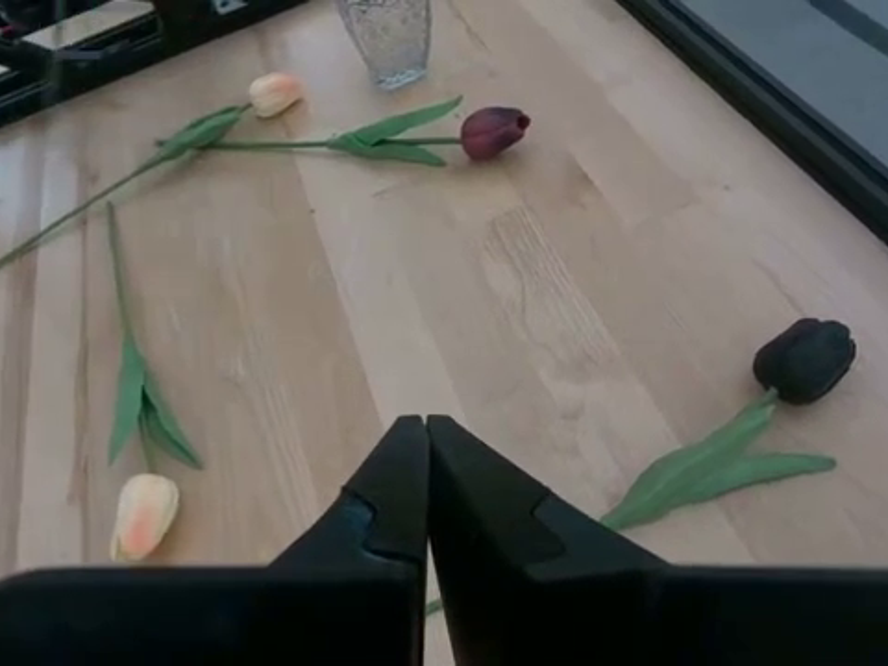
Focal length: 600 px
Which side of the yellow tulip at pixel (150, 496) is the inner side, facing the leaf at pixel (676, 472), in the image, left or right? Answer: Right
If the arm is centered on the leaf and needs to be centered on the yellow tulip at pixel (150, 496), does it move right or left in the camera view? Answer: Left
